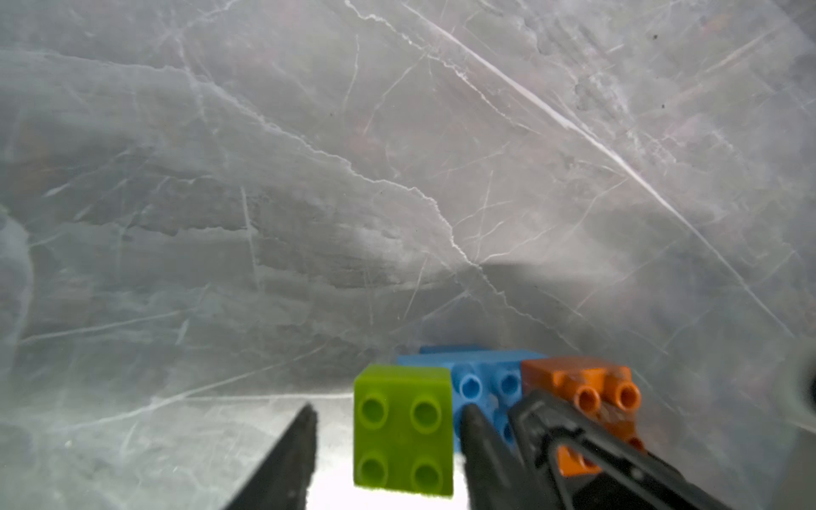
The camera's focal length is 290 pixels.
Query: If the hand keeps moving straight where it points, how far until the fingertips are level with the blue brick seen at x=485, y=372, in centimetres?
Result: 1.4 centimetres
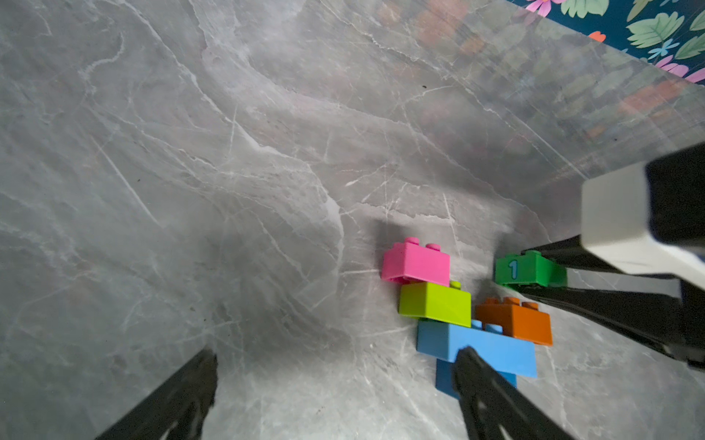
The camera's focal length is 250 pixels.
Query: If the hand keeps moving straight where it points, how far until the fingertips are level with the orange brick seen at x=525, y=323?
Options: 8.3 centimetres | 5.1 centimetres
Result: 5.1 centimetres
